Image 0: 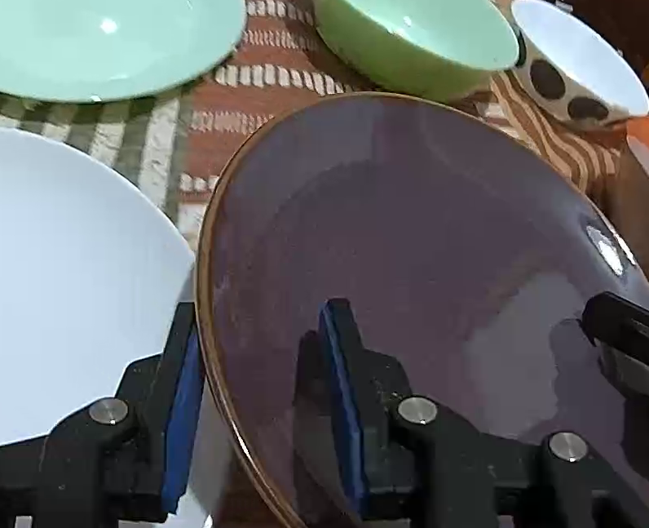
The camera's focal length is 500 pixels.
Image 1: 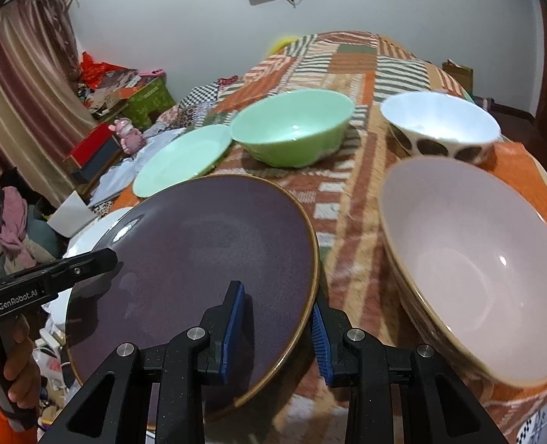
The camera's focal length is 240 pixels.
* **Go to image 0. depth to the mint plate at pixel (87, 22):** 224mm
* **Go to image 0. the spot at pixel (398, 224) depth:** 162mm
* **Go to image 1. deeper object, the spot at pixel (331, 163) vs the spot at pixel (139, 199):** the spot at pixel (139, 199)
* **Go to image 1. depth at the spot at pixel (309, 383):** 101mm
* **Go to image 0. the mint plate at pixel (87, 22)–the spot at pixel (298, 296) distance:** 203mm
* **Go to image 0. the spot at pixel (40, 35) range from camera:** 207mm
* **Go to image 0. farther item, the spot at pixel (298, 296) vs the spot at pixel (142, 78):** the spot at pixel (142, 78)
